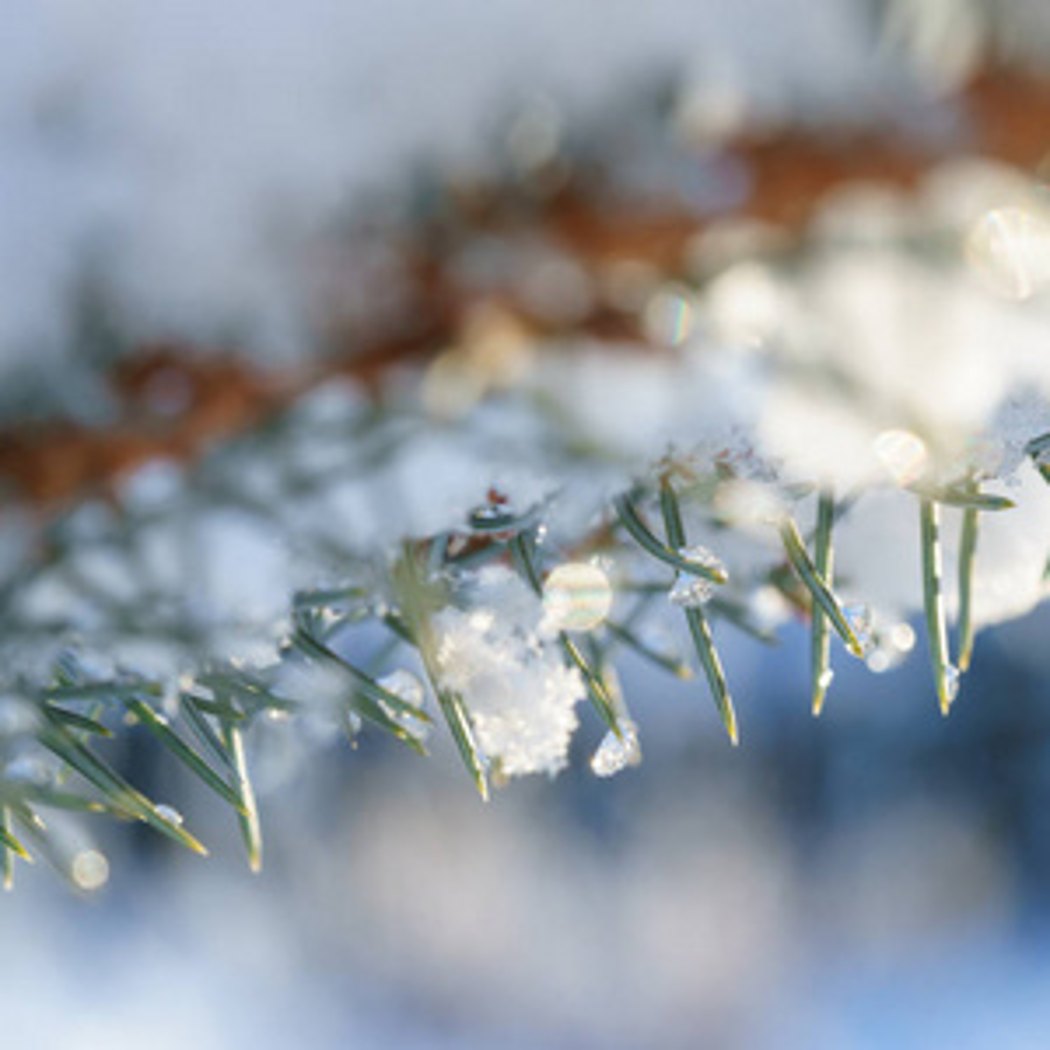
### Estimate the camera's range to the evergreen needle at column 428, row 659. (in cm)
15.2 centimetres.

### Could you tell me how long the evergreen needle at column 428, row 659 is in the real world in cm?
1.9 centimetres.

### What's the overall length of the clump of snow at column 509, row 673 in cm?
1.6 centimetres.

